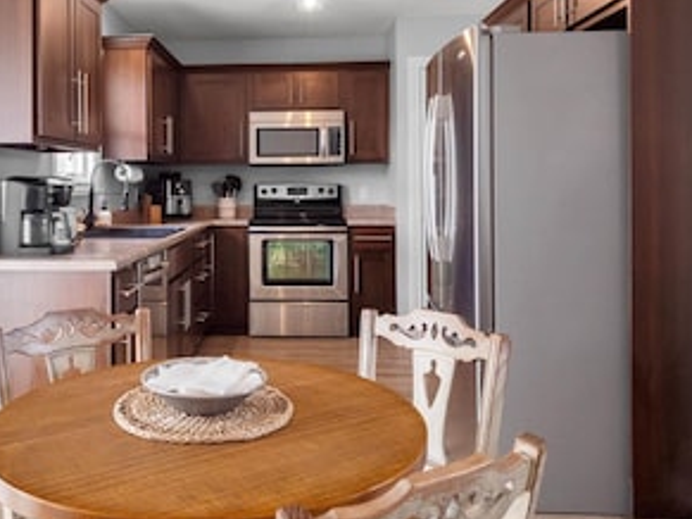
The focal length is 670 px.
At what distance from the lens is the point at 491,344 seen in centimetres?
165

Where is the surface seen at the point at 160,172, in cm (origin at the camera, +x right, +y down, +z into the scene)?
(-168, -79, 577)

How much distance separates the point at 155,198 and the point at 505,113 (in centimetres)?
382

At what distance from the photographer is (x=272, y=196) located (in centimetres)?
580

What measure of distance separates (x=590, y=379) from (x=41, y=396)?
2.02 m

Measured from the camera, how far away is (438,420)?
1786mm

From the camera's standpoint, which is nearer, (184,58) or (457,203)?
(457,203)

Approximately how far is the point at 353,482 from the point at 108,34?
15.0ft

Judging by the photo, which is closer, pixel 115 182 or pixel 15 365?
pixel 15 365

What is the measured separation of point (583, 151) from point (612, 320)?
63cm

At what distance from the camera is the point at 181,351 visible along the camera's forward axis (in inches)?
160

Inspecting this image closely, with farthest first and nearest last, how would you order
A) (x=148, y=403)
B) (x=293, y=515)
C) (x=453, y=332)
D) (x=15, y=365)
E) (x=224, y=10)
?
1. (x=224, y=10)
2. (x=15, y=365)
3. (x=453, y=332)
4. (x=148, y=403)
5. (x=293, y=515)

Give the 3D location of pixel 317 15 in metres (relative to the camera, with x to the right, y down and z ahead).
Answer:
(-0.23, -1.87, 4.96)

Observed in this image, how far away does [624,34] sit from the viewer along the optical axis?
2.57m

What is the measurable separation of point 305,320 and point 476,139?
2987 millimetres

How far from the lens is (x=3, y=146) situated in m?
2.77

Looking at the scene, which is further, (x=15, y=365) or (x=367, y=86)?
(x=367, y=86)

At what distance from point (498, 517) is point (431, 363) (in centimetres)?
96

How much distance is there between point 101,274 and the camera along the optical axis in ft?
8.27

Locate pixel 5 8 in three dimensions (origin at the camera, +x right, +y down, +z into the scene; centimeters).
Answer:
(-136, -100, 240)

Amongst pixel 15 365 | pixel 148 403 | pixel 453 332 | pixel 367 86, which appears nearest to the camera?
pixel 148 403

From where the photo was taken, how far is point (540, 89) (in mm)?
2614

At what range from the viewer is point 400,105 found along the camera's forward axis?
5.29 meters
